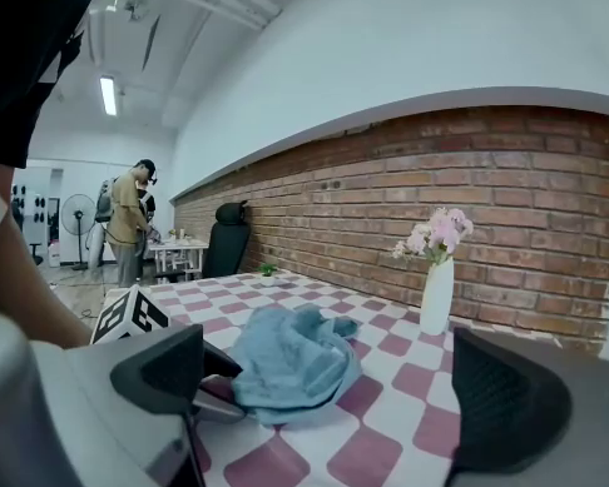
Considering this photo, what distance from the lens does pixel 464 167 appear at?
1.456 ft

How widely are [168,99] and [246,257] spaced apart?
3.49 meters

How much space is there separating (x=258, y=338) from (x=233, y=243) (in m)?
0.93

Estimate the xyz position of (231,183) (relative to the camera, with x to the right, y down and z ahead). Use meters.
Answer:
(-0.652, -0.526, 1.581)

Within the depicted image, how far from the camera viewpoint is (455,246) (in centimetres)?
34.1

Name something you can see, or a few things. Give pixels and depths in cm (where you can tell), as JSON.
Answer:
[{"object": "towel", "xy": [290, 362], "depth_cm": 30.0}, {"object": "person", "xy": [127, 224]}, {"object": "black chair", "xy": [228, 237], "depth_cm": 126.6}]

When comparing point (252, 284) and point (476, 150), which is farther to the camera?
point (252, 284)

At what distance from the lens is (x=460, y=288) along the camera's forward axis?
465 mm

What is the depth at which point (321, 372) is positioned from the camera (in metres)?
0.24

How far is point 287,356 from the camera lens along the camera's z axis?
0.31 m

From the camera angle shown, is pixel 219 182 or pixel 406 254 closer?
pixel 406 254

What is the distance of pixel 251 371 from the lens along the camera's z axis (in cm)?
27.6

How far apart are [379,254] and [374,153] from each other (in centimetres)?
40.1

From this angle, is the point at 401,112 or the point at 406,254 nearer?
the point at 406,254

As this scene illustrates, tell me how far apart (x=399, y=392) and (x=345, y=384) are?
0.374ft

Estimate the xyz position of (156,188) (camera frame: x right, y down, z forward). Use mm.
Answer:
(-3284, -1184, 3531)

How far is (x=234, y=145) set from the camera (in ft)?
4.09

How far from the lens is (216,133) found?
5.158 feet
